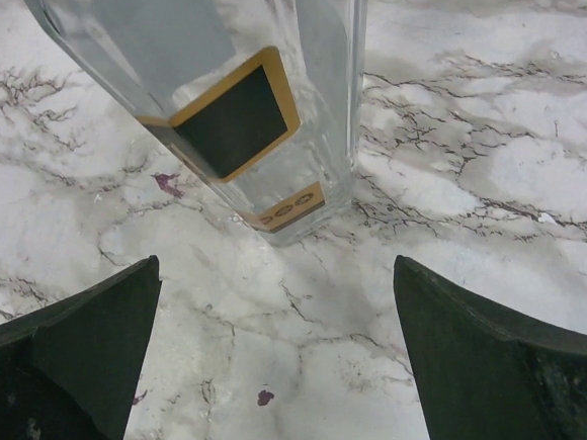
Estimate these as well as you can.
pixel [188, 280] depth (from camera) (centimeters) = 24.5
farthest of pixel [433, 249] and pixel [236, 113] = pixel [433, 249]
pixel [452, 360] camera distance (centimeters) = 9.4
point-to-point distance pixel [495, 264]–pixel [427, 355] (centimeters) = 13.4
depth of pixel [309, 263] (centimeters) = 23.7
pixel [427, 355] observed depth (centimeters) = 11.2
